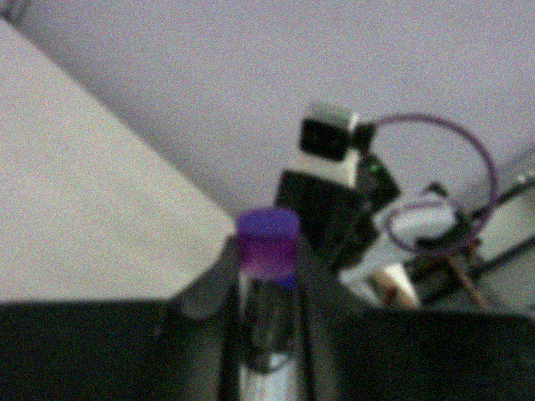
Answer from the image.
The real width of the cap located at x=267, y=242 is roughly 2.3cm.
